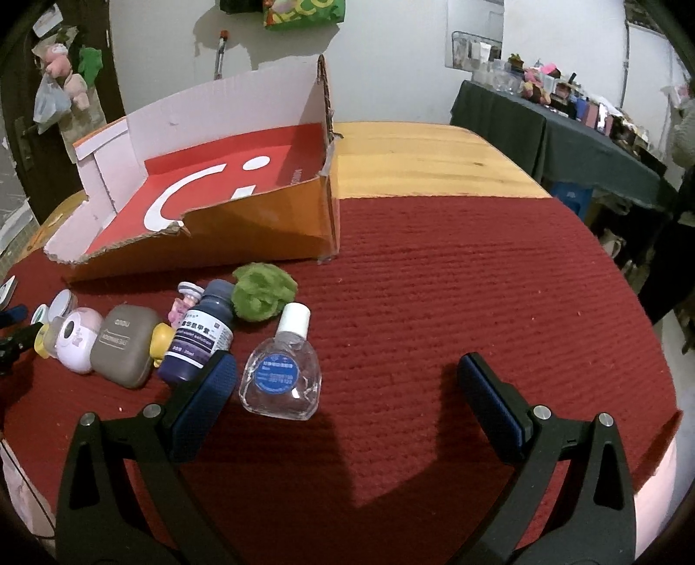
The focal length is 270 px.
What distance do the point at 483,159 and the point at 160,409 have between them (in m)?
0.383

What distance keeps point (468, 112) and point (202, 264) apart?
124.5 cm

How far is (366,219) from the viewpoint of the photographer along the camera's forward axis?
19.3 centimetres

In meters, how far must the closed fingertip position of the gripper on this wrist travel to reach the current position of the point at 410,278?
0.055

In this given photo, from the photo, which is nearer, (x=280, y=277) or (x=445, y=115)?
(x=280, y=277)

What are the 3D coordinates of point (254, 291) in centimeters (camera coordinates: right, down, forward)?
(-4.2, 0.7, 12.1)

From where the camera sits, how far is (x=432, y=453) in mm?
87

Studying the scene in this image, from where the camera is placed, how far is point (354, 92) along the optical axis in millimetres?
1039

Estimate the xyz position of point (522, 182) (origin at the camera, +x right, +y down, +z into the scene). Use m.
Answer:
(0.211, -0.113, 0.254)

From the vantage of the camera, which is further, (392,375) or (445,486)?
(392,375)

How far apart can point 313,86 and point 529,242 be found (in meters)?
0.266

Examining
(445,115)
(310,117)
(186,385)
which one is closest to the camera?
(186,385)

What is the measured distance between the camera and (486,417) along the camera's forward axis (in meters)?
0.076

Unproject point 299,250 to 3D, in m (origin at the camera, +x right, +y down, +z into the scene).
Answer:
(-0.026, -0.016, 0.155)

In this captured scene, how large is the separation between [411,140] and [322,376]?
333 millimetres

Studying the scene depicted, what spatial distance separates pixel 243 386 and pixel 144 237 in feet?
0.293

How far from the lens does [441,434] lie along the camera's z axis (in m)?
0.092

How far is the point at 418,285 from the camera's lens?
14.7cm

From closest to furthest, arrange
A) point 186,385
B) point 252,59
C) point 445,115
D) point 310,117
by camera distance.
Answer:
point 186,385 → point 310,117 → point 252,59 → point 445,115

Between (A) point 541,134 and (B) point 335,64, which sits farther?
(B) point 335,64

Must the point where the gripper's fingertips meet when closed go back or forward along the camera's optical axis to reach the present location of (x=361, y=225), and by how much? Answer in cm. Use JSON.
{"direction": "forward", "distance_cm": 5.8}

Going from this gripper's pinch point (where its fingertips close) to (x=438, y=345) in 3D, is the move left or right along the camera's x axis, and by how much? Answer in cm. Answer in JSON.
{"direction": "right", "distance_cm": 4.5}

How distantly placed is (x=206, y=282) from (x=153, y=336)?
5.5 centimetres

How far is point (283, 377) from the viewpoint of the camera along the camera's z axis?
0.097 meters

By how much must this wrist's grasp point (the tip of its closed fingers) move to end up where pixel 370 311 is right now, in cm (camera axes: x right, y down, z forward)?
(1.2, -1.9, 0.8)

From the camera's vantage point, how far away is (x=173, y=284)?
0.510 ft

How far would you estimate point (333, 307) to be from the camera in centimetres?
14.0
